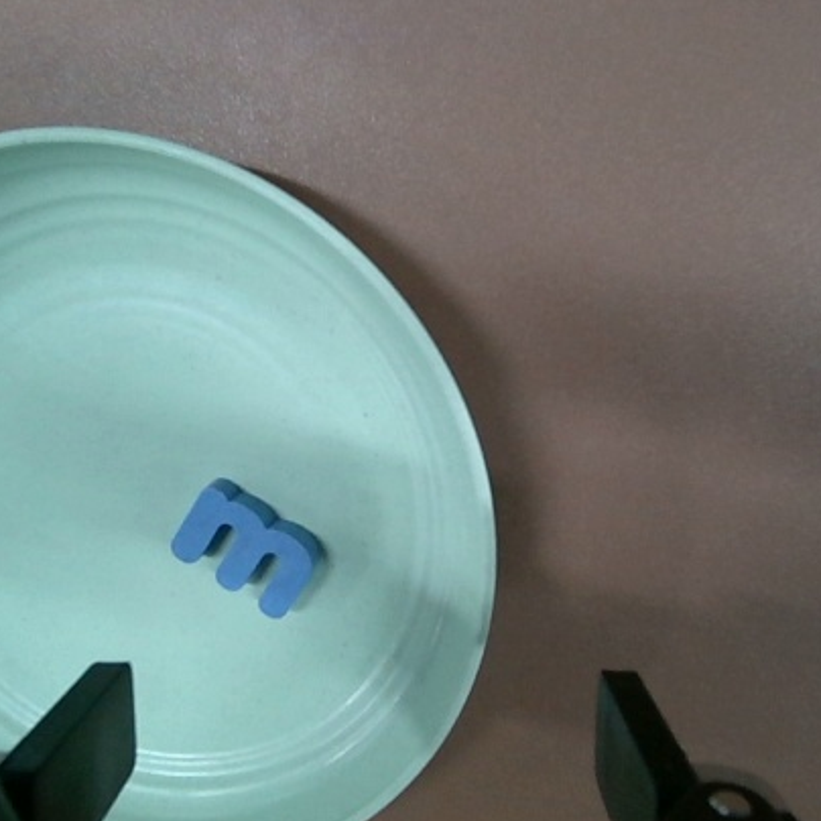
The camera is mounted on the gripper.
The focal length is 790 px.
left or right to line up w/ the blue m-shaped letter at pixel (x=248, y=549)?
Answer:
Left!
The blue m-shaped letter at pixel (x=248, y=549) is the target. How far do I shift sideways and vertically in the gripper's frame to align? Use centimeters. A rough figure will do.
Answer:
Shift 3 centimeters to the left and 2 centimeters up.
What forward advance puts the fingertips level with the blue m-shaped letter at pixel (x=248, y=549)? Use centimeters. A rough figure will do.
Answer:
The blue m-shaped letter at pixel (x=248, y=549): 5 centimeters.
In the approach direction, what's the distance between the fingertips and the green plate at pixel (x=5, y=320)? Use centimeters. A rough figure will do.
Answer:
Estimated 6 centimeters.
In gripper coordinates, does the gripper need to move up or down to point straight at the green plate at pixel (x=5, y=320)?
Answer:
For pointing at the green plate at pixel (x=5, y=320), the required vertical shift in the gripper frame is up.
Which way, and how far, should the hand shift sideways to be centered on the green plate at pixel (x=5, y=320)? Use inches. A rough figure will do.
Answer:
Looks like 4 inches to the left.
